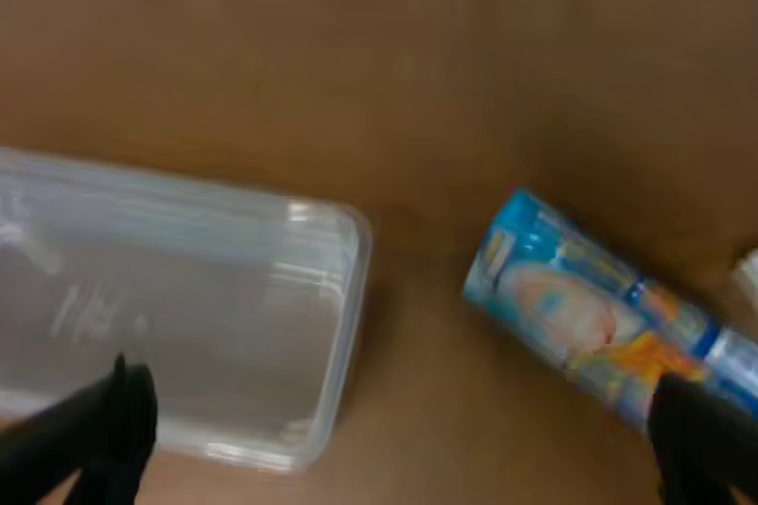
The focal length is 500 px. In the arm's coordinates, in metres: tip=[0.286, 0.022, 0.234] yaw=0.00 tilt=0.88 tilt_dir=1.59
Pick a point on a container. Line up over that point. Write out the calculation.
Container: pixel (195, 275)
Where the gripper would land: (409, 451)
Gap right in the image ~ -0.155 m
Gap up in the image ~ 0.113 m
Image right, in the arm's axes = (cos(yaw), sin(yaw)) = (cos(0.00), sin(0.00)) = (1.000, 0.000)
Image up, in the arm's axes = (-sin(yaw), cos(yaw)) = (0.000, 1.000)
Move = gap right * image right + gap up * image up = -0.155 * (1.000, 0.000) + 0.113 * (0.000, 1.000) = (-0.155, 0.113) m
Goal = tip + move = (0.286, 0.022) + (-0.155, 0.113) = (0.131, 0.135) m
Distance to move = sqrt((-0.155)**2 + 0.113**2) = 0.192 m
Lined up before the move (within 0.02 m)? 0.192 >= 0.02, so no
